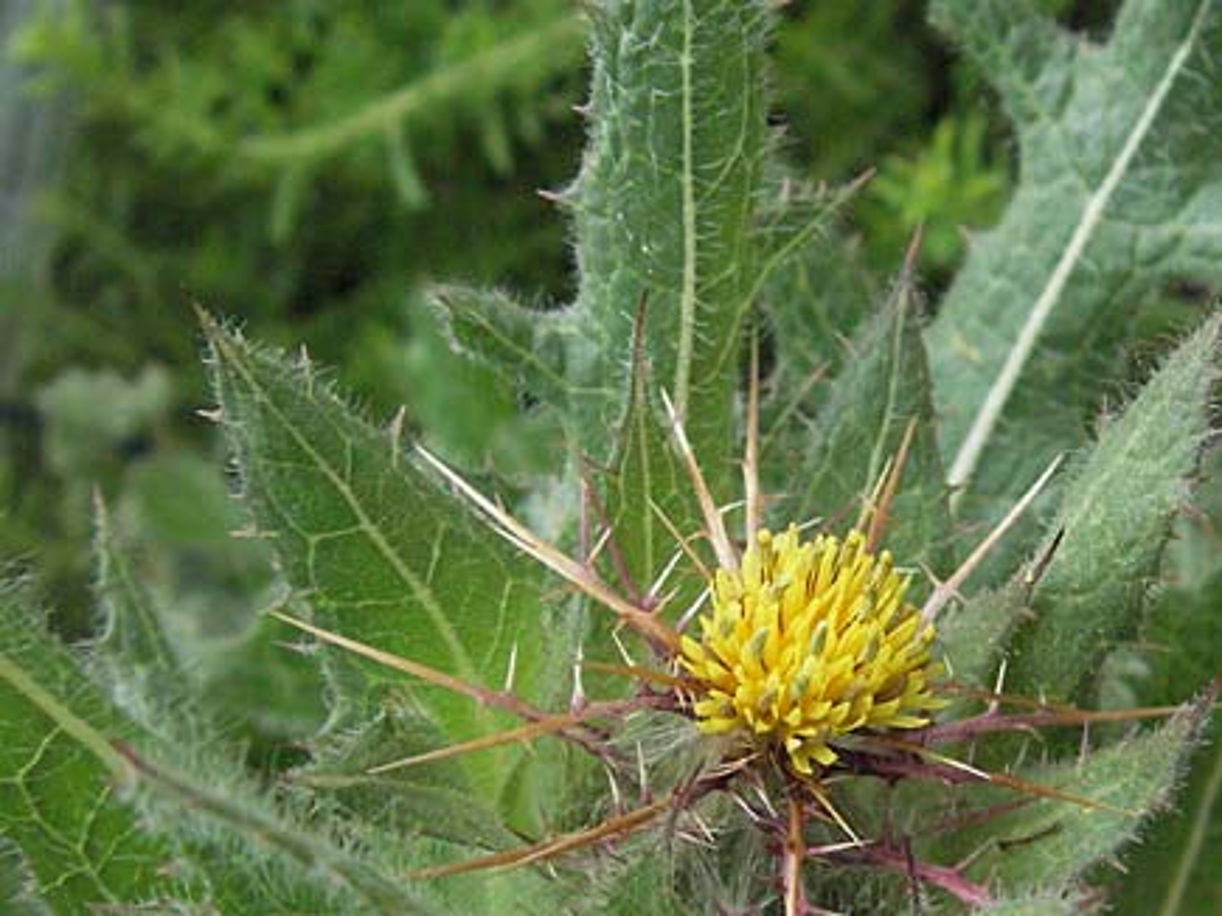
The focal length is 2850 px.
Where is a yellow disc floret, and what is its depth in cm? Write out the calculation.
Location: (810, 647)
Edges: (681, 664), (934, 633)
Apparent size = √((934 − 681)² + (664 − 633)²) = 255 px
Physical size ≈ 1.9 cm
Distance from the camera = focal length × physical size / apparent size = 2850 × 1.9 / 255 = 21.2 cm
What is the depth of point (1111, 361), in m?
0.286
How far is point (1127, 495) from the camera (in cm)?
22.3
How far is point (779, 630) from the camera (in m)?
0.212
